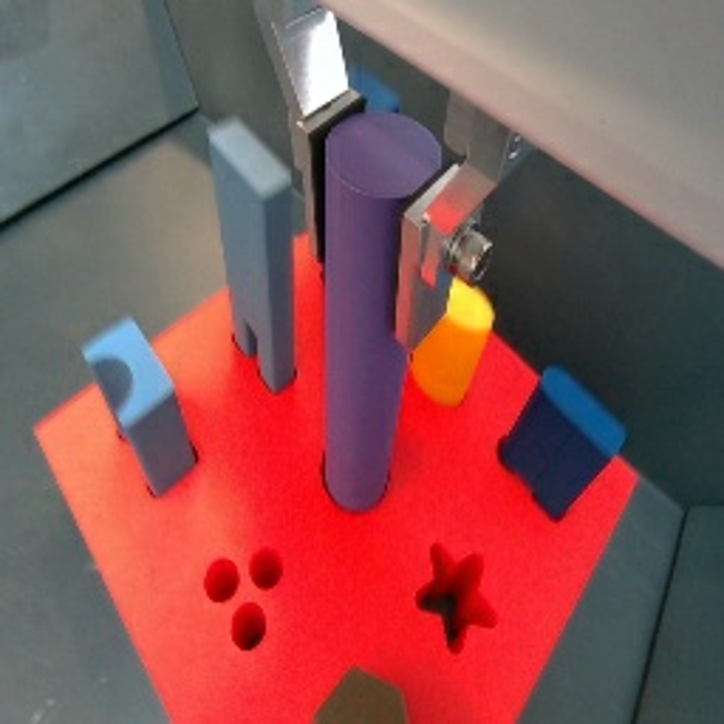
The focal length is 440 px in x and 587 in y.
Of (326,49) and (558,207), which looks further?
(558,207)

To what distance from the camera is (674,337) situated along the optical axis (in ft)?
0.86

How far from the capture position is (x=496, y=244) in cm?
31.5

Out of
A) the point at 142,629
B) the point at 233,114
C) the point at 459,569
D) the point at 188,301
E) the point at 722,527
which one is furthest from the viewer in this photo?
the point at 233,114

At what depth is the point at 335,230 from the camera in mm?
131

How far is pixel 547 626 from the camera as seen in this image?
0.20 m

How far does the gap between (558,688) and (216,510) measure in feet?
0.64

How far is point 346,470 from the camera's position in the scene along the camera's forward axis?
205 mm

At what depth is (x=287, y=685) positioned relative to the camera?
182 millimetres

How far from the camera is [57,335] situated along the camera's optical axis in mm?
311

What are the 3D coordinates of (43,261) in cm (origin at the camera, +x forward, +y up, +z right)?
(34.0, 5.9, -24.2)

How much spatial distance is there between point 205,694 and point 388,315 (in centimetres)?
13.8

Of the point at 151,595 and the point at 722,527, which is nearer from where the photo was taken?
the point at 151,595

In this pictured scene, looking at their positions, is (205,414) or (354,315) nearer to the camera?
(354,315)

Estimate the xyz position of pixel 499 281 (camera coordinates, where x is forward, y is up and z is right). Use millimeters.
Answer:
(323, 44, 107)

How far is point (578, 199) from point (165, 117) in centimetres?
37.4

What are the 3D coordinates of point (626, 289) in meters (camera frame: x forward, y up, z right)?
(0.271, 0.033, 0.169)

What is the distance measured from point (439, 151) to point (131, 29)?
41.5 cm

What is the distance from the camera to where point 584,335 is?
29.6 cm

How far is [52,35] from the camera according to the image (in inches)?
14.77

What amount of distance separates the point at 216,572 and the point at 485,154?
179 millimetres

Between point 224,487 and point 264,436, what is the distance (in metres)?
0.03

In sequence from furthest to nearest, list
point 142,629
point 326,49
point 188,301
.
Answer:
point 188,301
point 142,629
point 326,49
